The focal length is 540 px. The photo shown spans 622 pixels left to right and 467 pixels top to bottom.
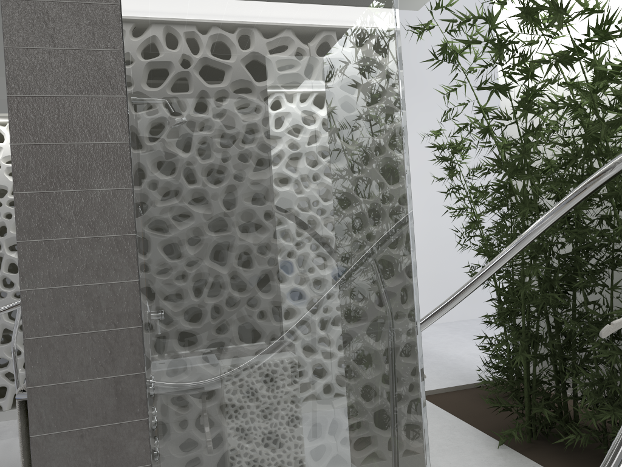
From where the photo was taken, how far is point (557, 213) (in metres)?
2.31

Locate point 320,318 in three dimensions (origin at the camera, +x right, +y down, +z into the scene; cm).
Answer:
(3, 27, 171)

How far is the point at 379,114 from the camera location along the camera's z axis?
5.83 ft

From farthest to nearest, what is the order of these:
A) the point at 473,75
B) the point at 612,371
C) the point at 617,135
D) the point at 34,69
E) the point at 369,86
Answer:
1. the point at 473,75
2. the point at 617,135
3. the point at 612,371
4. the point at 369,86
5. the point at 34,69

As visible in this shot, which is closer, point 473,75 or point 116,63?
point 116,63

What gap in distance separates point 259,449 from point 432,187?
8381mm

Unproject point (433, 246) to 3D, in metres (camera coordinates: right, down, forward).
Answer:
(2.17, 0.23, 9.54)

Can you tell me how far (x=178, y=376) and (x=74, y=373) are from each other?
0.93 feet

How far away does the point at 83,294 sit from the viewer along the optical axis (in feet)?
4.97

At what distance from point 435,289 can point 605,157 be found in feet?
18.6

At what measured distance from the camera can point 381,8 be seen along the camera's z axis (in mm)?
1789

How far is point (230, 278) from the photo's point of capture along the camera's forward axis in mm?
1631

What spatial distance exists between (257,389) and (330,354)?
9.9 inches

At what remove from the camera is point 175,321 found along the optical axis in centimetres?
158

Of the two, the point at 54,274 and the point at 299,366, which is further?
the point at 299,366

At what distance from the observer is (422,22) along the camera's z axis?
957cm

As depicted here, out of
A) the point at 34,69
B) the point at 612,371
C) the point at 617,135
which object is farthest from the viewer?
the point at 617,135

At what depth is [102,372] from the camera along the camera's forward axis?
5.01 ft

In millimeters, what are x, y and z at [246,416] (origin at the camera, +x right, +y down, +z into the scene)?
(-195, 554, 1636)

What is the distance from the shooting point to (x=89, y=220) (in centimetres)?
152

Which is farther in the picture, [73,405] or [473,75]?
[473,75]

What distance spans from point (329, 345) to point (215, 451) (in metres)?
0.46

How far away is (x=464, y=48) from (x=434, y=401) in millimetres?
3368
